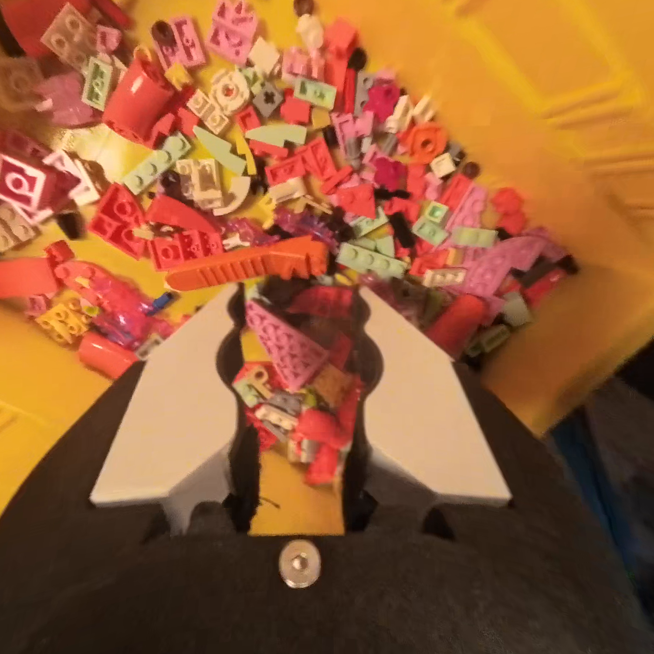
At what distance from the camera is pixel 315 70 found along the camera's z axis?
0.440 feet

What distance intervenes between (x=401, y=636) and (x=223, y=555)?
25mm

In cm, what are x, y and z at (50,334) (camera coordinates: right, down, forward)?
(-13.1, 0.3, 15.6)

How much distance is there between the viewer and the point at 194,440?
0.070 meters

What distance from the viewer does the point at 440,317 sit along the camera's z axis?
179 millimetres

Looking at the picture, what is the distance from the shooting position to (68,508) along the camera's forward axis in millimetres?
58

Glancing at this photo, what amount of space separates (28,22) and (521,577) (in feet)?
0.668

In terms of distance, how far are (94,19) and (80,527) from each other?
6.56 inches

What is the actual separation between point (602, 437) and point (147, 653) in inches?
58.99

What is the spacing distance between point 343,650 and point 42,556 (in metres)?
0.047

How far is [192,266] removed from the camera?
0.462ft

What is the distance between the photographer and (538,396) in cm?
16.5

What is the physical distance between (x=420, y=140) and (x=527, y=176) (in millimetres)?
46

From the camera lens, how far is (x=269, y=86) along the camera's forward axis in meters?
0.133

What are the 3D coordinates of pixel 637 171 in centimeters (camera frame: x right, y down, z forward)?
(9.4, -4.8, 11.4)

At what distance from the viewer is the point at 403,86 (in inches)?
5.68

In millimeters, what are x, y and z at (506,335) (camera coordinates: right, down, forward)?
(92, 4, 191)

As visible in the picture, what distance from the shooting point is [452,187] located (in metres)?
0.164
